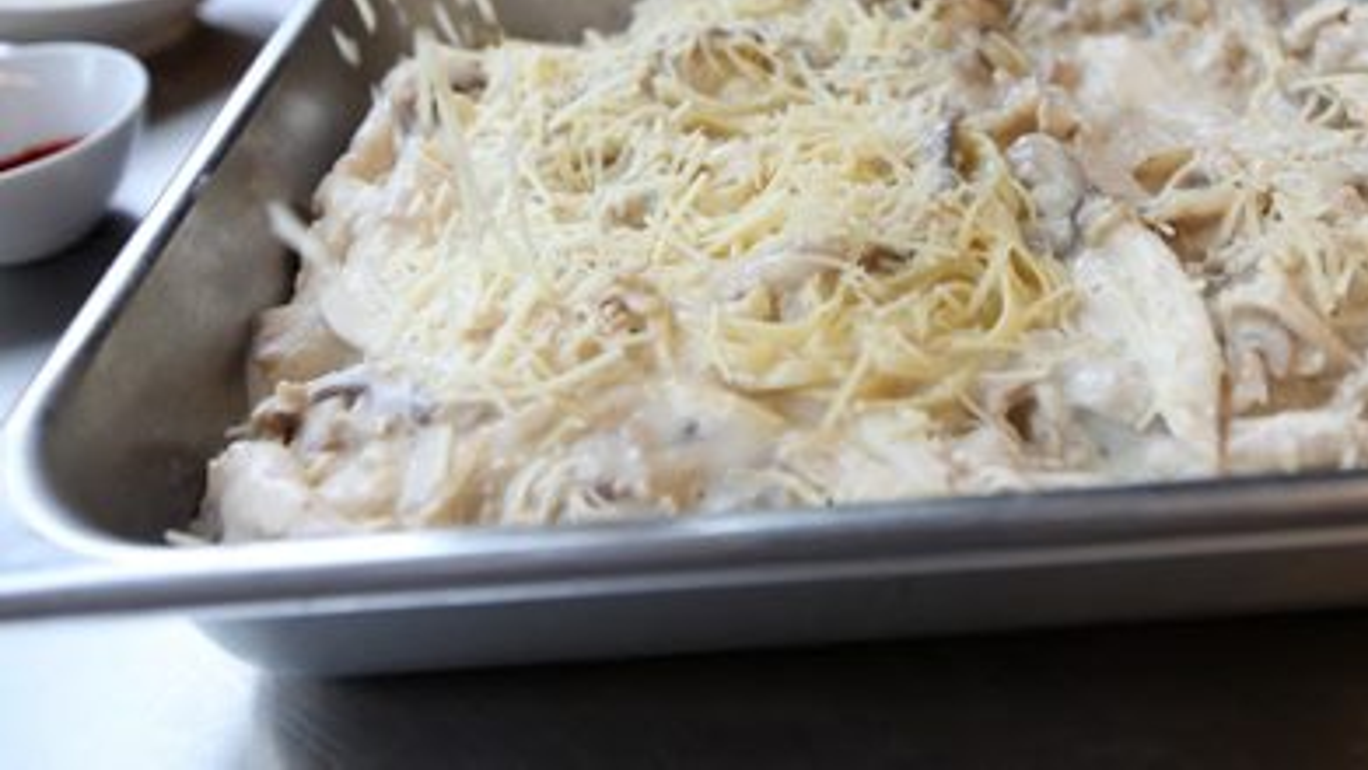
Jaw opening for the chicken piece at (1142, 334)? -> 3.0 cm
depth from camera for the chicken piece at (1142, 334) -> 42.9 cm
